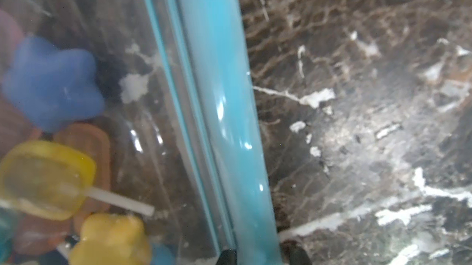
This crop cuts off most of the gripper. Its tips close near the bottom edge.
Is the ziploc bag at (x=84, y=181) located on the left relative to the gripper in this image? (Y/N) Y
